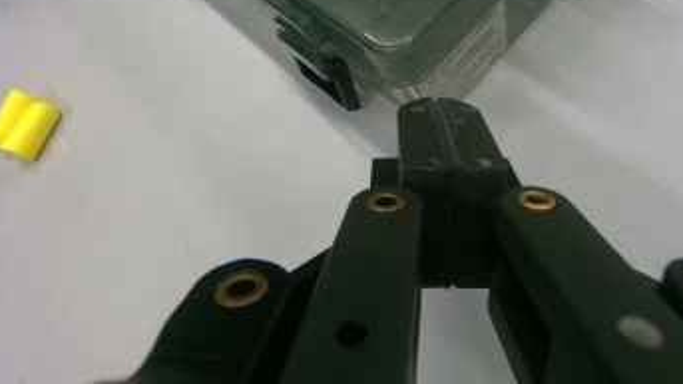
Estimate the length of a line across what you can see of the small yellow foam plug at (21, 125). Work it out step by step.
Actual size ≈ 2.3 cm
Endpoints: (8, 151), (36, 100)
Size in pixels = √((36 - 8)² + (151 - 100)²) = 58 px
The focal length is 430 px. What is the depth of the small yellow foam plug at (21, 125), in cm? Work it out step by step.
Depth = focal length · actual size / size in pixels = 430 · 2.3 / 58 = 17.1 cm
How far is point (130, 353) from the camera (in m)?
0.134
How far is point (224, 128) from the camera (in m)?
0.159
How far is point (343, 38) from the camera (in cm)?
11.0
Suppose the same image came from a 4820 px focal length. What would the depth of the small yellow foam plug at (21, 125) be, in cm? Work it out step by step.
Depth = focal length · actual size / size in pixels = 4820 · 2.3 / 58 = 191.1 cm
